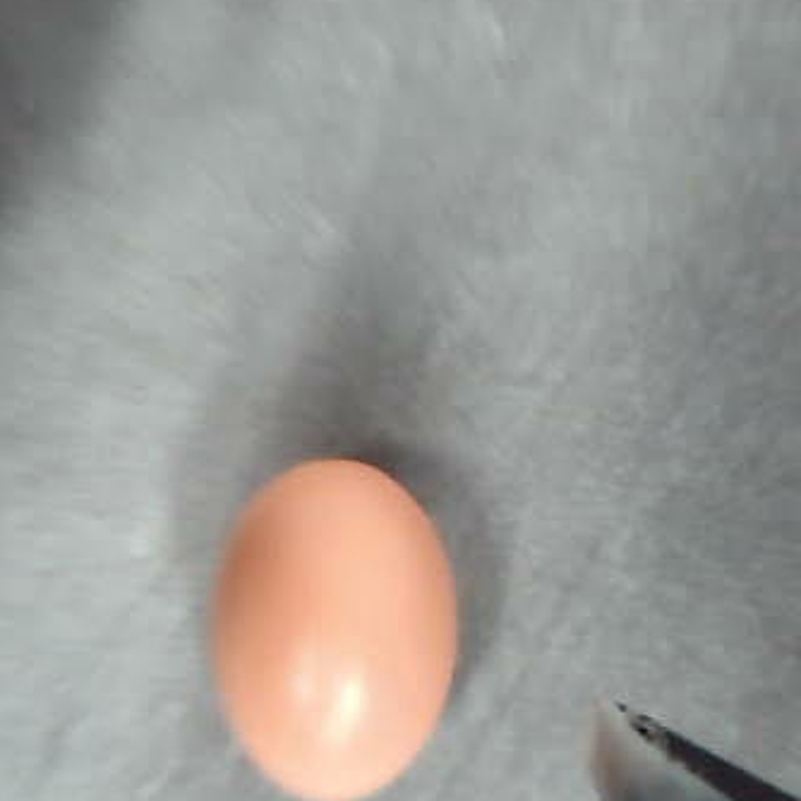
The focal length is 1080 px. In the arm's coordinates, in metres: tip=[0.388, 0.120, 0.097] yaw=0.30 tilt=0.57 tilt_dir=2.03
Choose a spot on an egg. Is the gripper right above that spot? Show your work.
Egg: at (334, 627)
Going straight down, the gripper lands at: (269, 725)
Error right in the image ≈ 0.011 m
Error up in the image ≈ 0.015 m
Image right, in the arm's axes = (cos(yaw), sin(yaw)) = (cos(0.30), sin(0.30)) = (0.955, 0.296)
Image up, in the arm's axes = (-sin(yaw), cos(yaw)) = (-0.296, 0.955)
Move = error right × image right + error up × image up = 0.011 × (0.955, 0.296) + 0.015 × (-0.296, 0.955) = (0.006, 0.018) m
New position = tip + move = (0.388, 0.120) + (0.006, 0.018) = (0.394, 0.138) m
Length of the move = √(0.006² + 0.018²) = 0.019 m
Lined up (within 0.02 m)? 0.019 < 0.02, so yes
